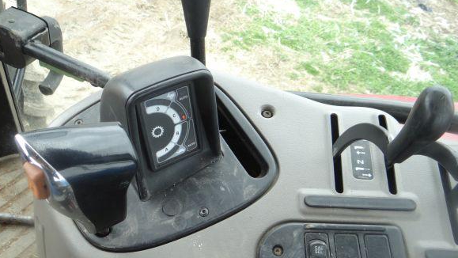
Query: Distance, the control panel @ <166, 119> to the black gear shift lever @ <411, 132>, in centimetres?
Result: 20.6 centimeters
Query: camera to the control panel @ <166, 119> distance pls
Use centimetres.
Result: 64.1 centimeters
Query: Judging by depth only, is the spot at pixel <41, 32> nearer to the viewer than the black gear shift lever @ <411, 132>? (Y/N)
Result: N
